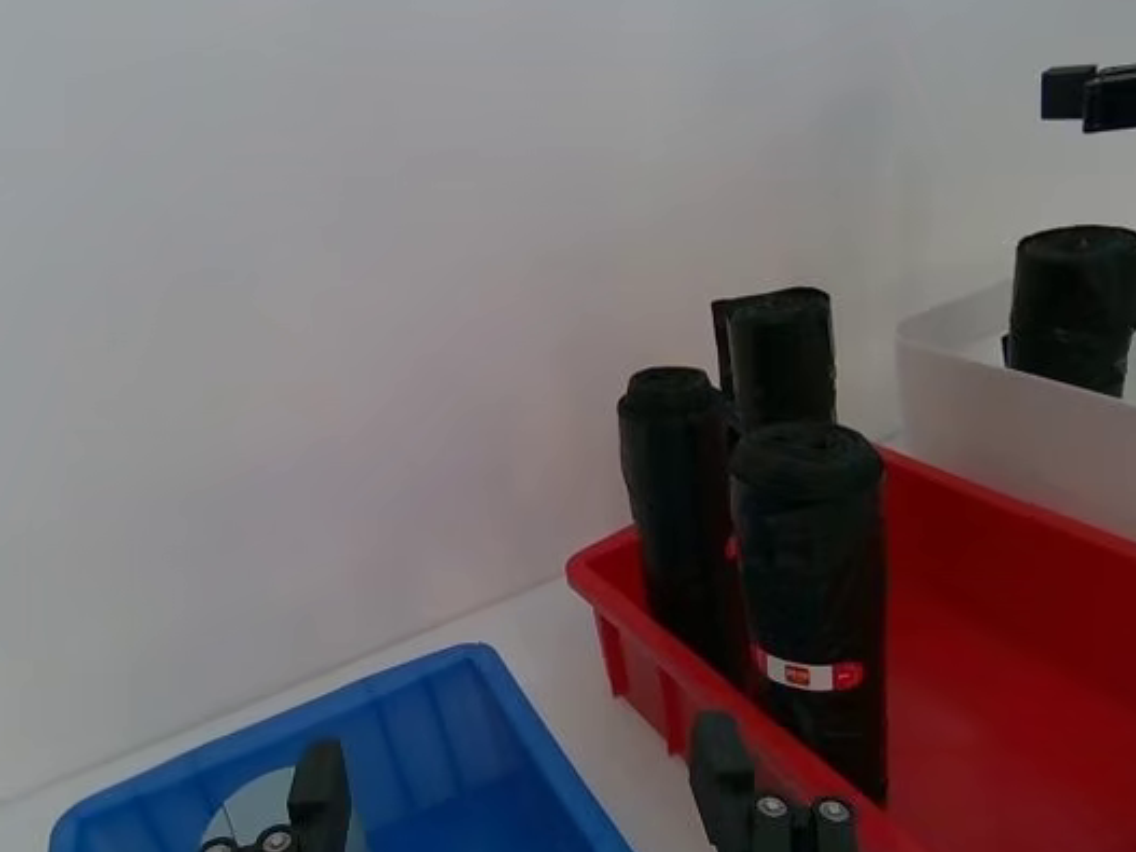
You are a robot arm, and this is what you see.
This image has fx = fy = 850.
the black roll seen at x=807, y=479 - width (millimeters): 40
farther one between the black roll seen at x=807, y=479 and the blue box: blue box
